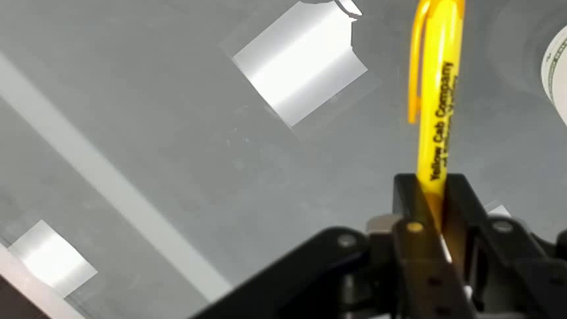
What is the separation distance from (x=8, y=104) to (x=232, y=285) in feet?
0.673

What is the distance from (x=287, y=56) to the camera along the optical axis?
306 millimetres

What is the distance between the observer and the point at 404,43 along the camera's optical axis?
0.288 meters

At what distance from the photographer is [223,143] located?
1.117 ft

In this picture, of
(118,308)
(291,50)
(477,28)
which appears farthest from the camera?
(118,308)

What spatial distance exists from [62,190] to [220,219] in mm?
120

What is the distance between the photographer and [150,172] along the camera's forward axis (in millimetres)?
361

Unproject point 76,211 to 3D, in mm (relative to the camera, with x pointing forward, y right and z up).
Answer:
(388, -155, -39)

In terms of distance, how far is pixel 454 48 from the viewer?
0.442 feet

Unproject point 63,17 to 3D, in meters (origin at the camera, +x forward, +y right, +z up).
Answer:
(0.326, -0.139, 0.091)

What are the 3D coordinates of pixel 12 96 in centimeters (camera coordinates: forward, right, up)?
(35.8, -18.5, 4.4)

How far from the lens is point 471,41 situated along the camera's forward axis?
10.99 inches

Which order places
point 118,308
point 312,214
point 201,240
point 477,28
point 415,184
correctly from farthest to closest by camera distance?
point 118,308
point 201,240
point 312,214
point 477,28
point 415,184

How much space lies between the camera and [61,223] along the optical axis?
1.297ft

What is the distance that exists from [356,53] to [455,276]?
21.9 cm

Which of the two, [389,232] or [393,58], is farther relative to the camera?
[393,58]

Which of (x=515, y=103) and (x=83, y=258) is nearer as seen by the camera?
(x=515, y=103)

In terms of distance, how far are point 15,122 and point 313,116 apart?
21.3cm

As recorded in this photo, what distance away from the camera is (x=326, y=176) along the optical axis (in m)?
0.335

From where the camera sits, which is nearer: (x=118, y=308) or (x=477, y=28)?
(x=477, y=28)

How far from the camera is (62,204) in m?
0.388

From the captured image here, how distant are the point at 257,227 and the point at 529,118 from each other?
0.203m

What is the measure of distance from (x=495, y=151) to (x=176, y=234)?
0.240 metres
